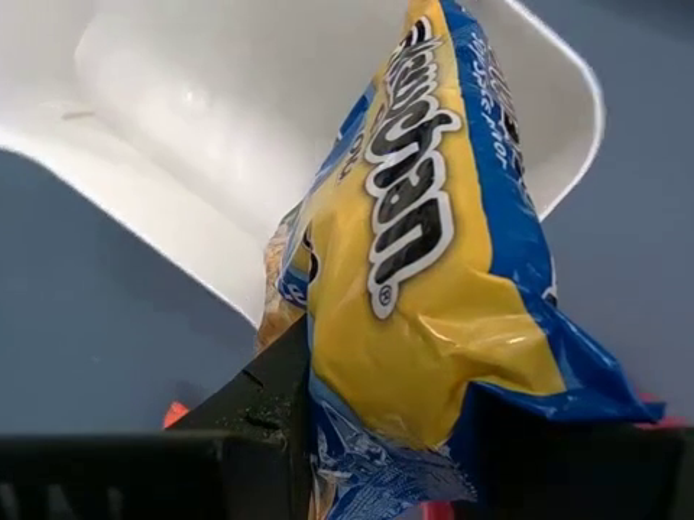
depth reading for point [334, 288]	74mm.
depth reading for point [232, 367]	263mm.
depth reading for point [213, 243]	208mm.
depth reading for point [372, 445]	72mm.
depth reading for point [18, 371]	281mm.
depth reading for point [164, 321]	258mm.
